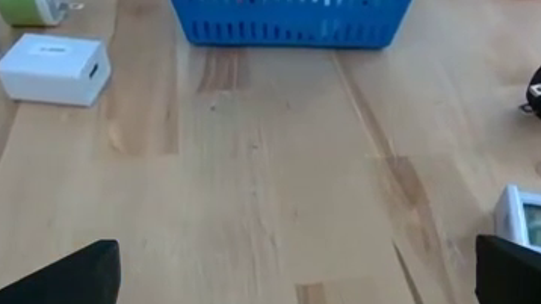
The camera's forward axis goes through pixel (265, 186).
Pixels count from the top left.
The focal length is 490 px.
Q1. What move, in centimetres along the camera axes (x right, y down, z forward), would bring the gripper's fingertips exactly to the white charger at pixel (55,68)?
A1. (-11.9, -7.7, 14.8)

